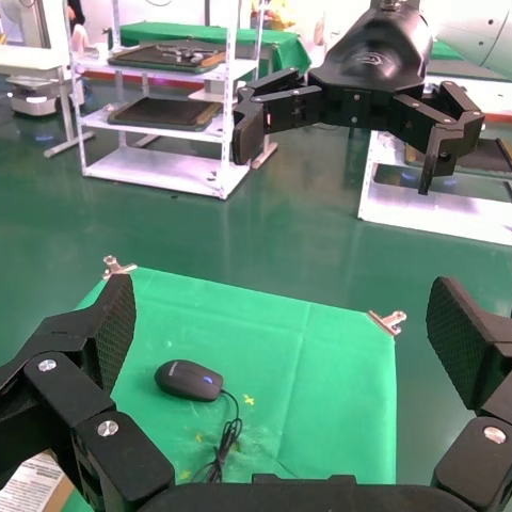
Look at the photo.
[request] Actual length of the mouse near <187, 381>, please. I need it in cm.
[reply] 10.0 centimetres
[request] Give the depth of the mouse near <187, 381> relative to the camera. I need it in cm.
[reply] 69.1 centimetres
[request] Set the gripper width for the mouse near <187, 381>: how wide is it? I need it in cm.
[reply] 5.3 centimetres
